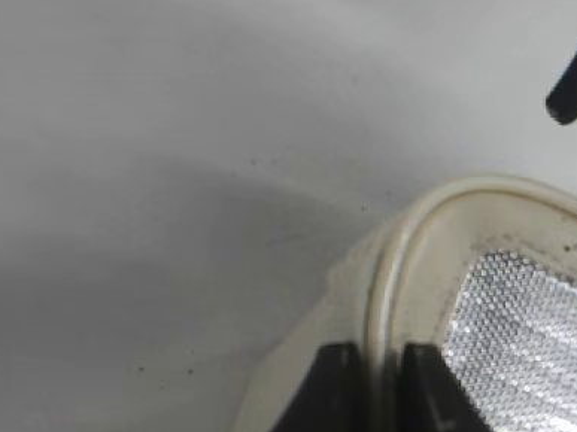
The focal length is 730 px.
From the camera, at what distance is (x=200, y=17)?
10.14 inches

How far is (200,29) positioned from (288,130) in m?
0.046

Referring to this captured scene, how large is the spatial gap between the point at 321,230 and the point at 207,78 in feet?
0.212

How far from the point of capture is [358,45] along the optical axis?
26.6cm

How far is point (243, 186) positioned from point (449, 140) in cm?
7.8

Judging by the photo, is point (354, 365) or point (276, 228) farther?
point (276, 228)

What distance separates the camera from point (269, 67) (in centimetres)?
25.8

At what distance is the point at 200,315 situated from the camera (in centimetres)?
23.7

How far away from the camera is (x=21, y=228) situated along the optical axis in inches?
9.21

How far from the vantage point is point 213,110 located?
0.826 ft

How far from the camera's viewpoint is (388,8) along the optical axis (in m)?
0.271

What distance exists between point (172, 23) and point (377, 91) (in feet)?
0.246

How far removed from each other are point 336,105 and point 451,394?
0.173m

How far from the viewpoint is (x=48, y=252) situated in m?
0.234

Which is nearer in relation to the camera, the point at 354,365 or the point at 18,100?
the point at 354,365

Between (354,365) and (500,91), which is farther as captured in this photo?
(500,91)

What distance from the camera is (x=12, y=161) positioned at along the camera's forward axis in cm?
23.8

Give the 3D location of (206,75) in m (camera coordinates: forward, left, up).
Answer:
(0.254, 0.028, 0.048)

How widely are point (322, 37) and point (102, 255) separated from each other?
0.352 ft

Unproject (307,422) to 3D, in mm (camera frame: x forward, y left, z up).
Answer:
(92, -2, -26)

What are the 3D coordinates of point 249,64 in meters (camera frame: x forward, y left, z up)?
(0.257, 0.013, 0.053)
